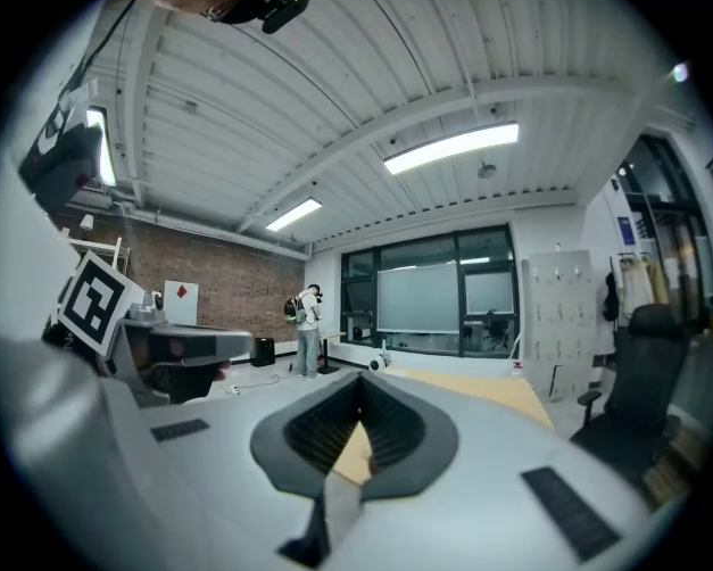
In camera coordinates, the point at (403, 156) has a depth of 47.8 in.
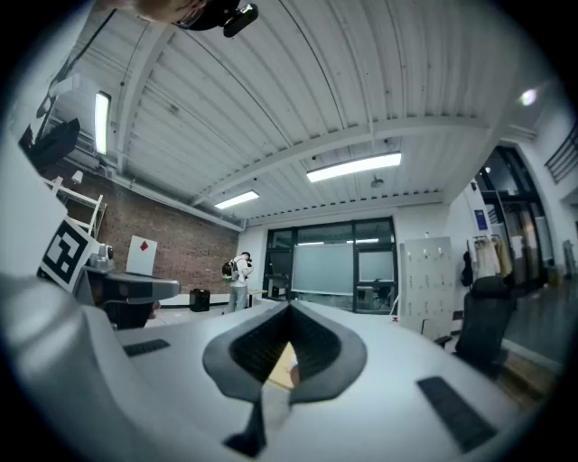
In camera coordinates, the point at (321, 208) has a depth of 127.1 in.
